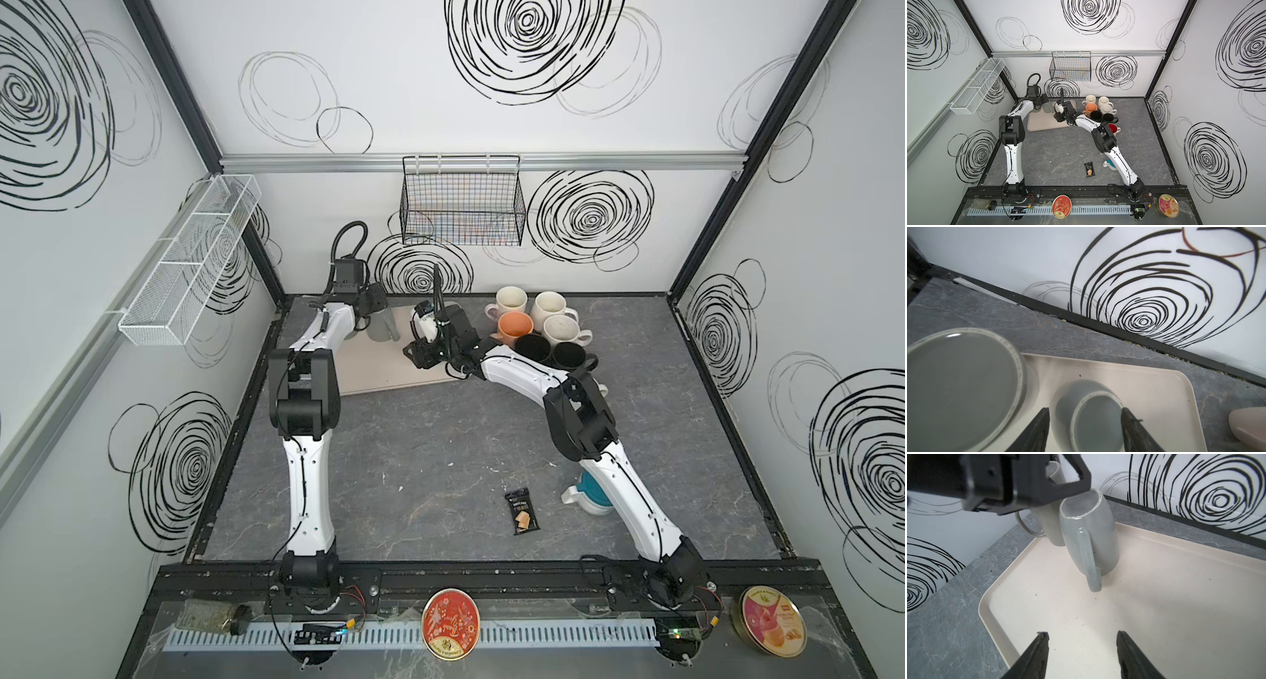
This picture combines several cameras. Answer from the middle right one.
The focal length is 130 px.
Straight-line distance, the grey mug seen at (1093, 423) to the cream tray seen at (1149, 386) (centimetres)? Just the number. 17.9
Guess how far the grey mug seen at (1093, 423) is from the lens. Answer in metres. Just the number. 0.102
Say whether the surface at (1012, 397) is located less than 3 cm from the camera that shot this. no
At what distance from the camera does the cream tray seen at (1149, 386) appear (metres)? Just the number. 0.238
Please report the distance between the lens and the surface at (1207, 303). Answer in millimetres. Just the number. 208
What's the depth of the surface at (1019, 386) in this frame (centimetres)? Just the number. 8.6
